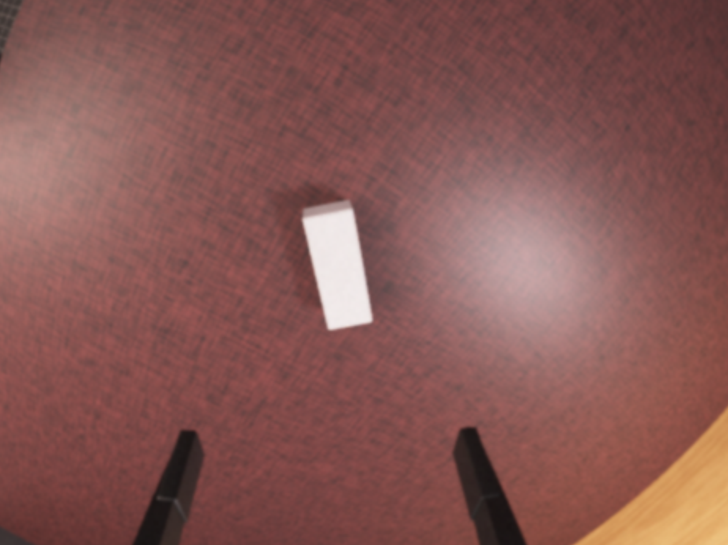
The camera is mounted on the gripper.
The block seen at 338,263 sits 30.7 centimeters from the camera.
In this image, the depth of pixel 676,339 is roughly 43.3 centimeters.
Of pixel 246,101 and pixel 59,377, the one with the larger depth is pixel 59,377.
